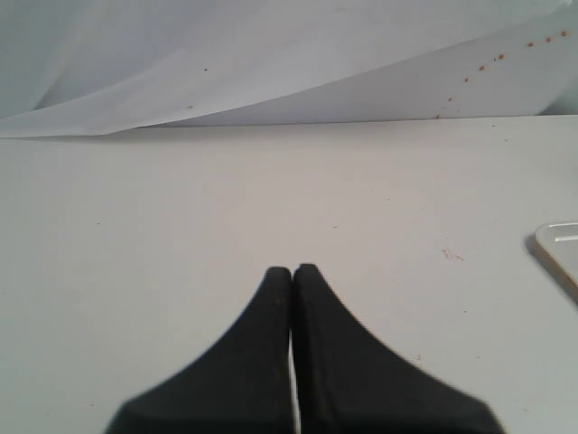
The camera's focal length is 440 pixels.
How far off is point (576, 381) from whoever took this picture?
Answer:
Roughly 11.1 in.
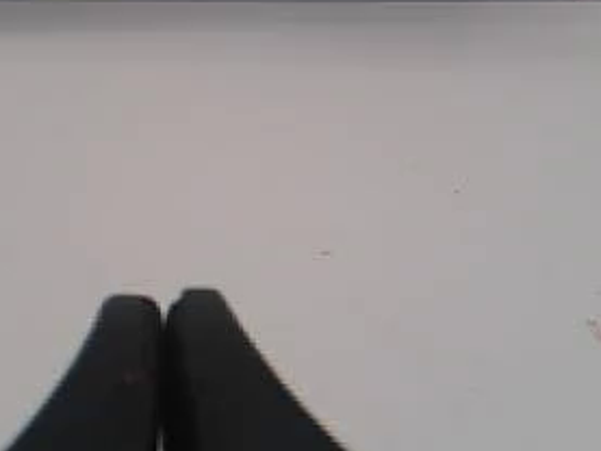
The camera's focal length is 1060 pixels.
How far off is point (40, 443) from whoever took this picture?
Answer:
Roughly 3.4 in.
